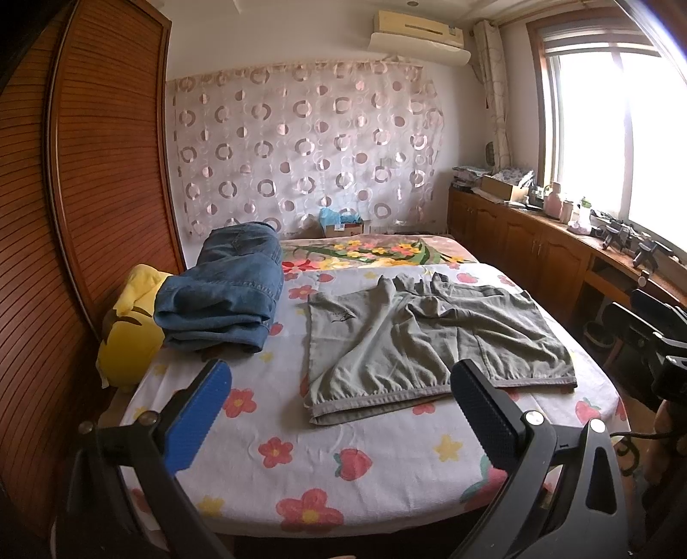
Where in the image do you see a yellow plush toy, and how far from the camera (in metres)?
[129, 327], 0.47m

